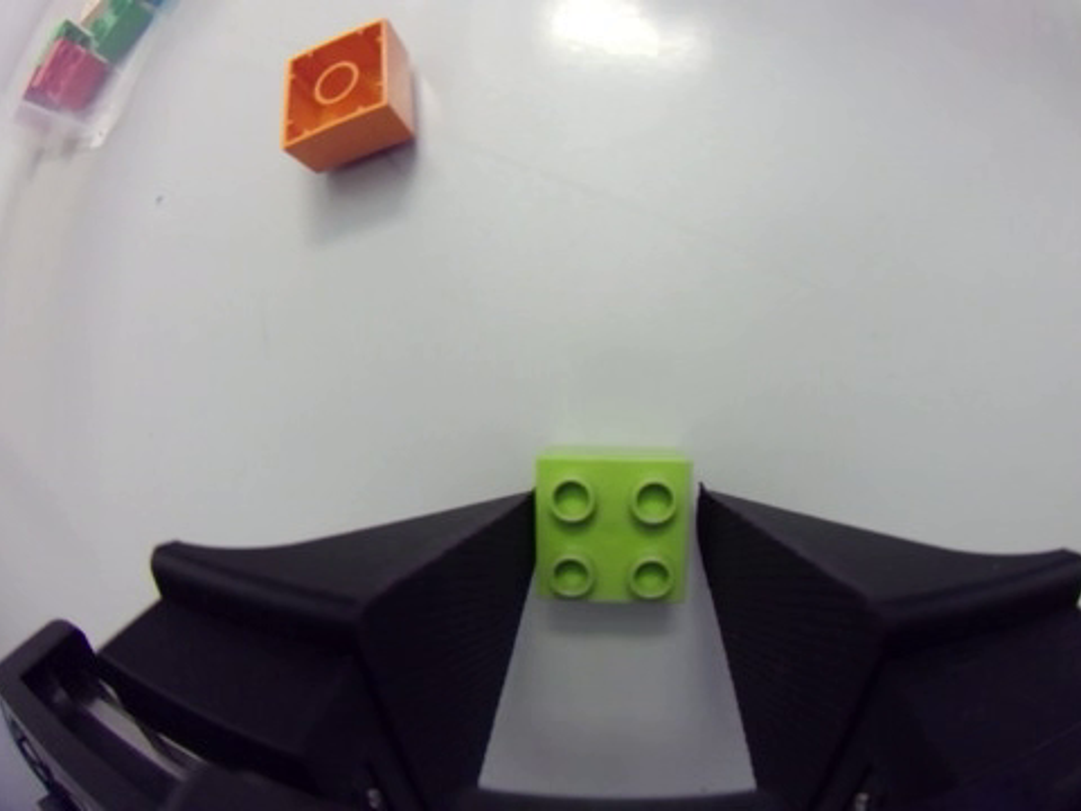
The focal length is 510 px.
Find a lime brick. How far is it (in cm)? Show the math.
Location: (611, 492)
Opposite edges: (537, 524), (690, 524)
Size in the image = 690 - 537 = 153 px
Real size ≈ 3.3 cm
Distance from the camera = focal length * real size / size in the image = 510 * 3.3 / 153 = 11.0 cm
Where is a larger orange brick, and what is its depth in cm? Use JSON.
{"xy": [347, 82], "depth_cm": 10.6}
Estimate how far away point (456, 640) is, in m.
0.064
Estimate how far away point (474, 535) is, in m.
0.073
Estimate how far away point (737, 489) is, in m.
0.118
